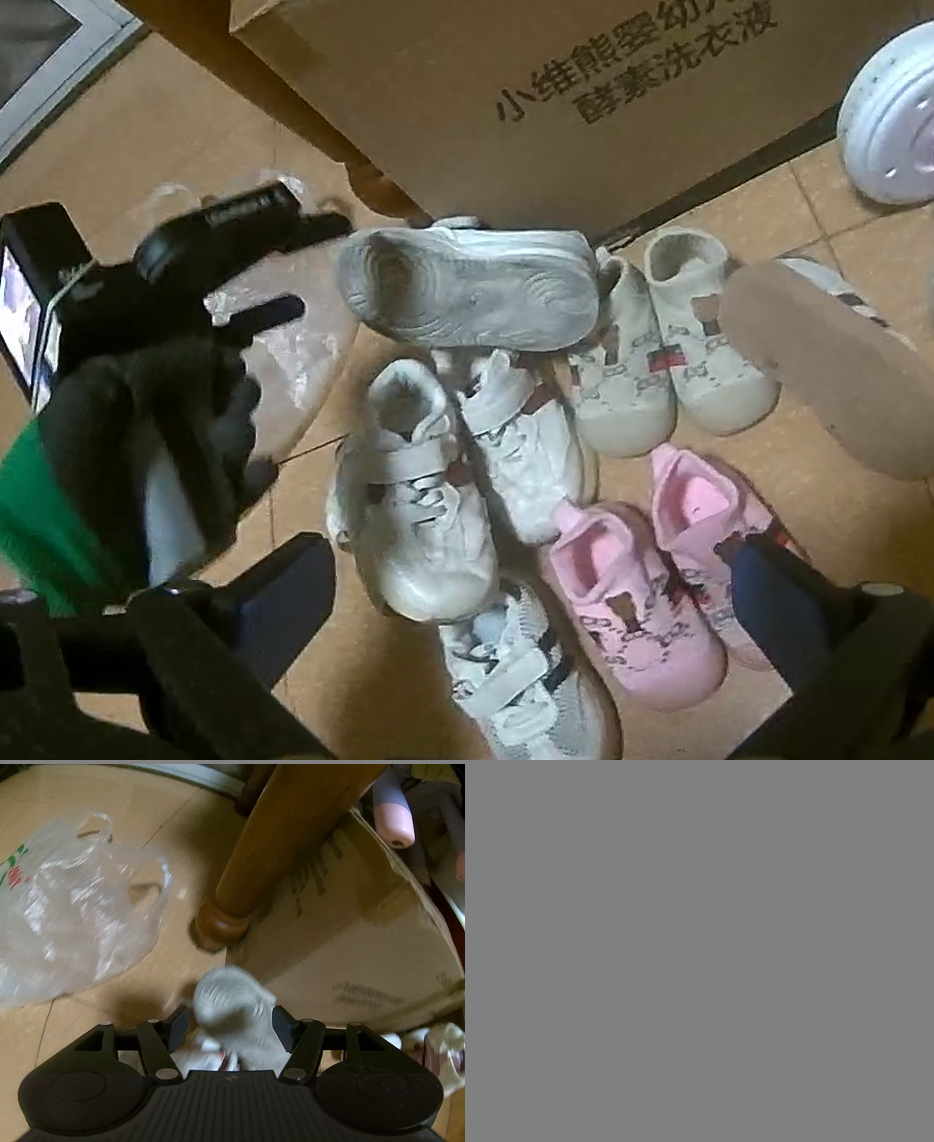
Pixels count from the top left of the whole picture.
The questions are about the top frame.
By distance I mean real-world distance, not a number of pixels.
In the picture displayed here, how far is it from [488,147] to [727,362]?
0.634ft

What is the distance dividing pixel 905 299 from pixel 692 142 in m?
0.172

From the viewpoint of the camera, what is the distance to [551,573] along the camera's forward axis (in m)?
0.490

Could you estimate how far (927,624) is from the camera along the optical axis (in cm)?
7.6

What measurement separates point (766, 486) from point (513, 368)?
17.7cm

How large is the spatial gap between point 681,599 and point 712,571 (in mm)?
31

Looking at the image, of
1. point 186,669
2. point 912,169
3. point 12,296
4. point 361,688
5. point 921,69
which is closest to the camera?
point 186,669

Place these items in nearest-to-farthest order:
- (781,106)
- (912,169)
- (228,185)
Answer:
(912,169) → (781,106) → (228,185)

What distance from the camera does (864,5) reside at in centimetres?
38.9

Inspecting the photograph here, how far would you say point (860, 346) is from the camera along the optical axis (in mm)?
372

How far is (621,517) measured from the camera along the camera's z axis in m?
0.423

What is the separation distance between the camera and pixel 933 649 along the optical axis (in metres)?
0.074

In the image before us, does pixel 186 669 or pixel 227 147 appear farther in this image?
pixel 227 147

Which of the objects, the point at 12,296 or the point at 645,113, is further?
the point at 645,113

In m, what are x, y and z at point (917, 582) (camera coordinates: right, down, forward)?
(0.250, 0.115, 0.371)

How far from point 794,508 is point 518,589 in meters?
0.173

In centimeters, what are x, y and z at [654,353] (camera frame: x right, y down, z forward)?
(11.7, -1.7, 47.7)

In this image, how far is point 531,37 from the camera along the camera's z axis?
38.5 cm

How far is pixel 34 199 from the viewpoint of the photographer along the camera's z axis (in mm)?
1285

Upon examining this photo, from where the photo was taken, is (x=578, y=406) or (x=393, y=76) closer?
(x=393, y=76)

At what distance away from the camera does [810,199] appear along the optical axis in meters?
0.487

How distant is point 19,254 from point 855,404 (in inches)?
16.45

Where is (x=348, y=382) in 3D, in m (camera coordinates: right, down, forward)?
(-0.101, 0.002, 0.651)
